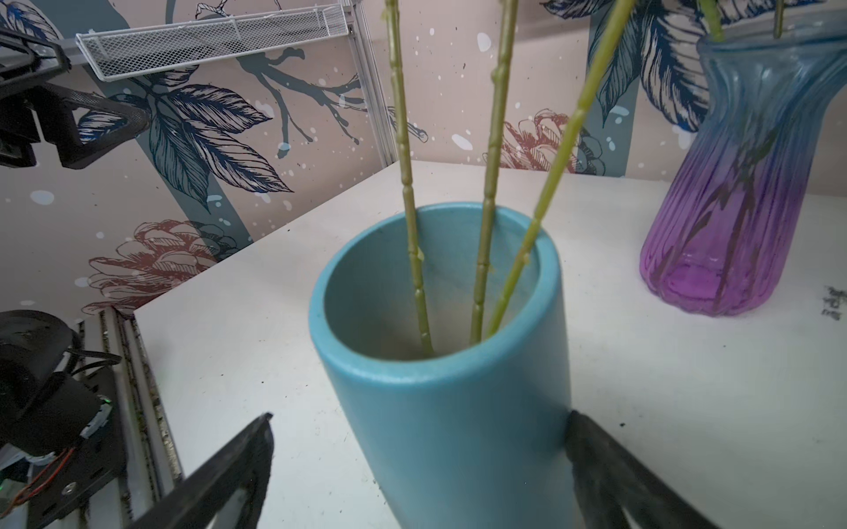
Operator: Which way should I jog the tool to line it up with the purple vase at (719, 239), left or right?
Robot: right
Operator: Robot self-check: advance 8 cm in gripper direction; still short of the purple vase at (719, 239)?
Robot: Yep.
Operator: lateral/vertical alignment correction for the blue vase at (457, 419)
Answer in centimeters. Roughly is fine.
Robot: right 1 and up 3
